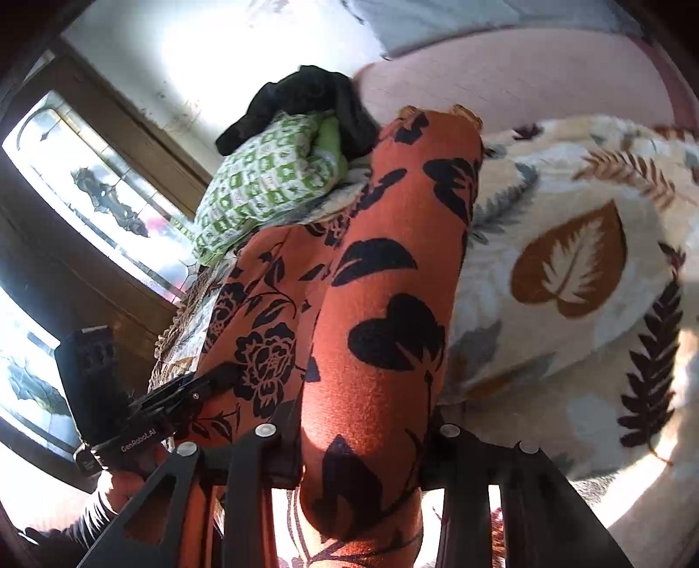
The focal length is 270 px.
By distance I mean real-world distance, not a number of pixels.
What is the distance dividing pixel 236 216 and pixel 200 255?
7.81 inches

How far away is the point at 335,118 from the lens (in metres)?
0.498

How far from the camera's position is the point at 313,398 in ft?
0.232

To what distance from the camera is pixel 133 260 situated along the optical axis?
0.819 metres

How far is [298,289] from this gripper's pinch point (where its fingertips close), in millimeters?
88

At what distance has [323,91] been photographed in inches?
16.98

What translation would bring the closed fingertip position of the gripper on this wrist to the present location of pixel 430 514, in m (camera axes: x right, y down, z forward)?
(0.049, 0.100, 0.006)

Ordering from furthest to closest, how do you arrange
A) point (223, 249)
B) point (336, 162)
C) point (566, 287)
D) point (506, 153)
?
point (223, 249) → point (336, 162) → point (506, 153) → point (566, 287)

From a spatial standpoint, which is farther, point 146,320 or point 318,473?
point 146,320

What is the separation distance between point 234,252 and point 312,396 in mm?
663

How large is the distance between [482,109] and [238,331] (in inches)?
18.61

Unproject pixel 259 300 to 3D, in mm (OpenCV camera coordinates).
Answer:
(-71, -6, 191)

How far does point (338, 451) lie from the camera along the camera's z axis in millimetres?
62

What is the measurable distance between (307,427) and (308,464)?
0.011 meters

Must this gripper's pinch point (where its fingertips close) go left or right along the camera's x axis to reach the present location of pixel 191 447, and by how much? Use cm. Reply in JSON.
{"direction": "left", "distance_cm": 5.2}

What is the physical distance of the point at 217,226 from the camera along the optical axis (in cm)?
56.2

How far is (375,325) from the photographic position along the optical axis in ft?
0.239

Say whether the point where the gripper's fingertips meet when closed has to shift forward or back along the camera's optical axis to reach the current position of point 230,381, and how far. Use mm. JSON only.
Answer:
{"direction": "forward", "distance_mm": 53}

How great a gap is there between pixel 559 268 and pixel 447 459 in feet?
0.748

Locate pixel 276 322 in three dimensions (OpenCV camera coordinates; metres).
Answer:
(-0.055, 0.010, 0.182)

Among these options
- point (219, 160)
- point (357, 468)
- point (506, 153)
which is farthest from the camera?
point (219, 160)

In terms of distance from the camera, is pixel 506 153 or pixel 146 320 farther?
pixel 146 320

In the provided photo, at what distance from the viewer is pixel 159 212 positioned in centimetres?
88.4

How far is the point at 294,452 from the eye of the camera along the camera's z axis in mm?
71

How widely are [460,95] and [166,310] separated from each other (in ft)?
4.005

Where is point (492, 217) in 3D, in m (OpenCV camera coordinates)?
(0.161, -0.106, 0.274)

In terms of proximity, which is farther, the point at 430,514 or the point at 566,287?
the point at 566,287
